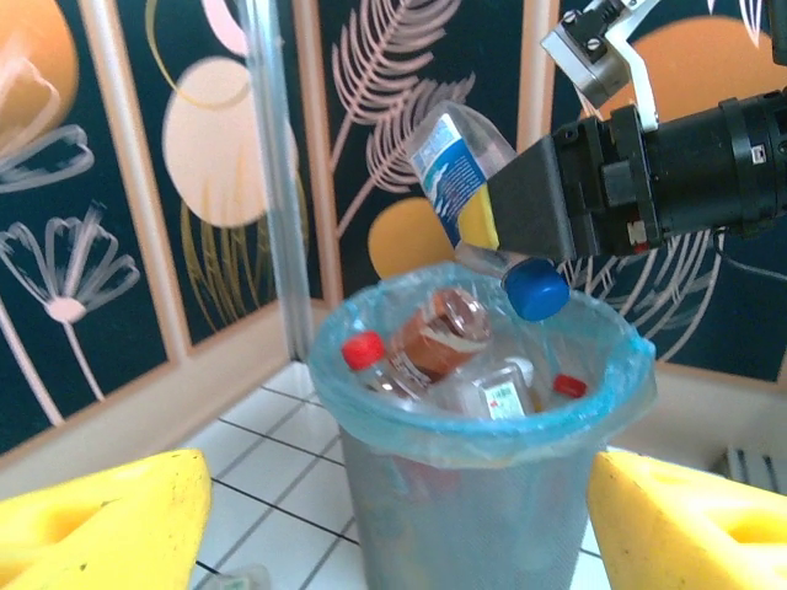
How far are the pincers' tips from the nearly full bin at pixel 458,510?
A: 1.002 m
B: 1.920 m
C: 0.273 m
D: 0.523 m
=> C
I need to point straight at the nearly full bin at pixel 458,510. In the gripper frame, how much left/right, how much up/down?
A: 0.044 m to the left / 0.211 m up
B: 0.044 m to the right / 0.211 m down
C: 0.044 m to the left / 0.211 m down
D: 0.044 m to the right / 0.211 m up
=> B
